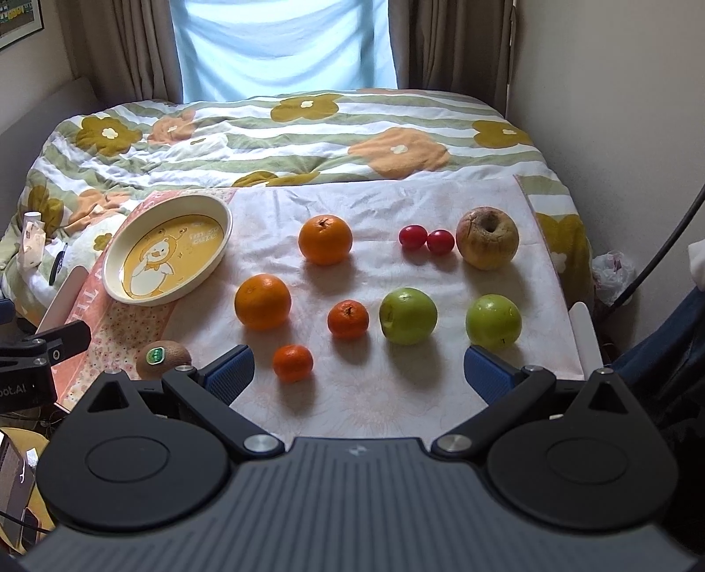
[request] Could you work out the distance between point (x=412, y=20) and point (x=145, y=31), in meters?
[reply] Approx. 1.265 m
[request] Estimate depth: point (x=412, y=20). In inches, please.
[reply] Approx. 44.3 in
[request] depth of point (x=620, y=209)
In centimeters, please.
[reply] Approx. 68.1 cm
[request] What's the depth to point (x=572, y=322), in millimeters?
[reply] Approx. 291 mm
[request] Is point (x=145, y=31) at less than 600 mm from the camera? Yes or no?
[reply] No
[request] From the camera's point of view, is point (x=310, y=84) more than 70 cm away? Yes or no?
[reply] Yes
